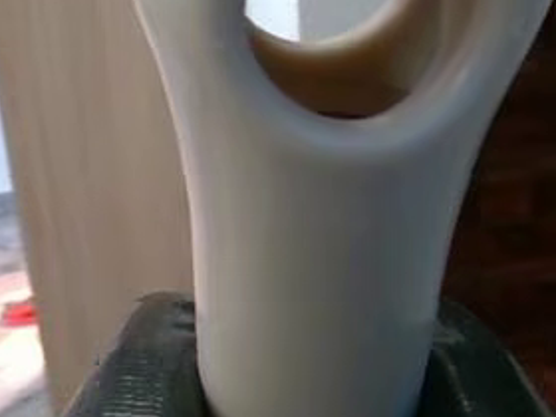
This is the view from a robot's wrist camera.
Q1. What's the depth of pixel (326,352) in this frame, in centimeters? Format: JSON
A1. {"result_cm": 6.4}

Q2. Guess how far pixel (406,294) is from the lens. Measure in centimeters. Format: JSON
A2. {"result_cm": 6.4}

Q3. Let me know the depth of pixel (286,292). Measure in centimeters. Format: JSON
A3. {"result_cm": 6.2}

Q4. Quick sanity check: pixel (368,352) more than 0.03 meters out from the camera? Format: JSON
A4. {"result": true}

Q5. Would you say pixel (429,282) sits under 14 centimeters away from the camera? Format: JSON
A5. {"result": true}

